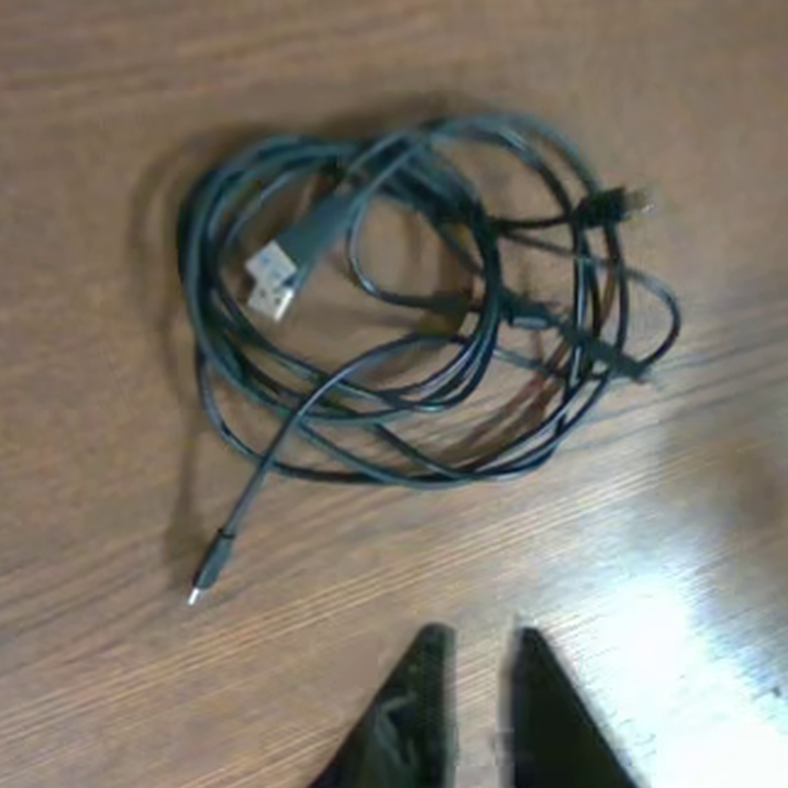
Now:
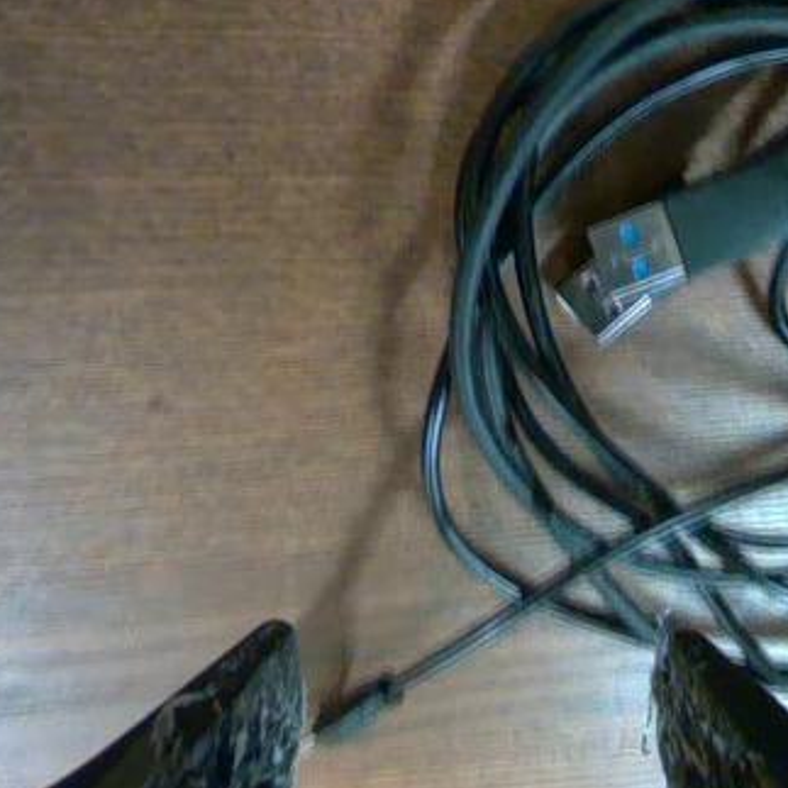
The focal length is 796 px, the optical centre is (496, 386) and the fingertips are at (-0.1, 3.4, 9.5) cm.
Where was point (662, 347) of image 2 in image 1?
[315, 315]
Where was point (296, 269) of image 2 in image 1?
[111, 331]
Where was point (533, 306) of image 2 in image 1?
[234, 311]
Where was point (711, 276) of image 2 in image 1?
[326, 274]
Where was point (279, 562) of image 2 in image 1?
[146, 494]
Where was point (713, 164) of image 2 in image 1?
[299, 219]
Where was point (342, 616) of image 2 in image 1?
[194, 517]
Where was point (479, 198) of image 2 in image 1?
[189, 267]
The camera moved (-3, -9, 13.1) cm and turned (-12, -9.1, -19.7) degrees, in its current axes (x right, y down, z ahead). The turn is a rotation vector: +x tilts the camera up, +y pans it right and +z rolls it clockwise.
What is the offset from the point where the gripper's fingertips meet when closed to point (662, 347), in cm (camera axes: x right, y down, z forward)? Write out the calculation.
In image 1: (315, 315)
Lens distortion: small
Without the rotation = (315, 315) rotated by (12, 9.1, 19.7) degrees = (501, 110)
Shift in y = 110 - 347 = -237 px
Pixels from centre = 110 - 386 = -276 px
Depth = (focal length * move down - pixels from centre * move ahead) / shift = (796 * (-9) - (-276) * 13.1) / (-237) = (-7164 - (-3615.6)) / (-237) = -3548.4 / (-237) = 15.0 cm
Right of the camera = (x - centre x) * depth / focal length = (662 - 496) * 15.0 / 796 = 3.1 cm
Down from the camera = (y - centre y) * depth / focal length = (347 - 386) * 15.0 / 796 = -0.7 cm
From the fingertips = (right, down, depth) - fingertips = (3.1, -0.7, 15.0) - (-0.1, 3.4, 9.5) = (3.2, -4.1, 5.5) cm
Between the fingers? no
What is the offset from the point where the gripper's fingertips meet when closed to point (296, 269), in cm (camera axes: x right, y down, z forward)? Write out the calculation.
In image 1: (111, 331)
Lens distortion: small
Without the rotation = (111, 331) rotated by (12, 9.1, 19.7) degrees = (308, 63)
Shift in y = 63 - 269 = -206 px
Pixels from centre = 63 - 386 = -323 px
Depth = (focal length * move down - pixels from centre * move ahead) / shift = (796 * (-9) - (-323) * 13.1) / (-206) = (-7164 - (-4231.3)) / (-206) = -2932.7 / (-206) = 14.2 cm
Right of the camera = (x - centre x) * depth / focal length = (296 - 496) * 14.2 / 796 = -3.6 cm
Down from the camera = (y - centre y) * depth / focal length = (269 - 386) * 14.2 / 796 = -2.1 cm
From the fingertips = (right, down, depth) - fingertips = (-3.6, -2.1, 14.2) - (-0.1, 3.4, 9.5) = (-3.5, -5.5, 4.7) cm
Between the fingers? no
